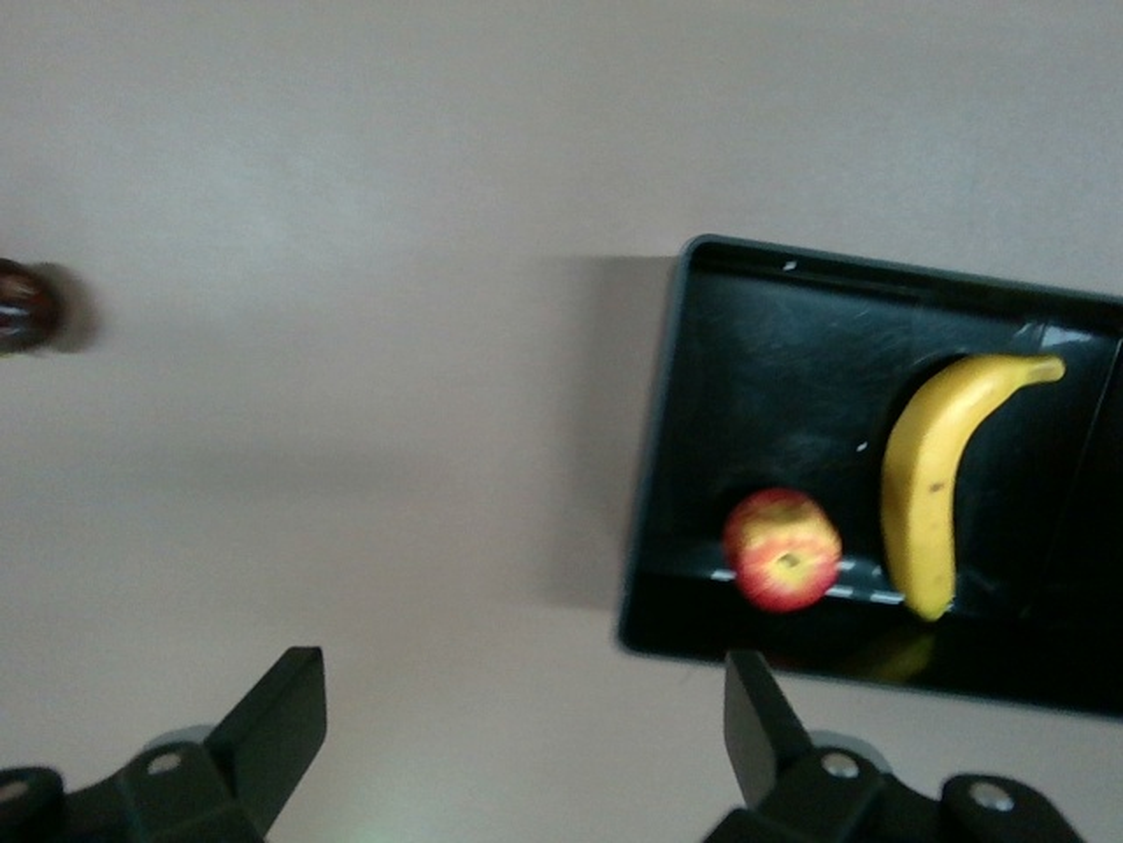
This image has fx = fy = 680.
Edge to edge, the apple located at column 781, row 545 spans 6.8 centimeters.
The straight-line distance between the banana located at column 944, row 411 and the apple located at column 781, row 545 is 13.4 centimeters.
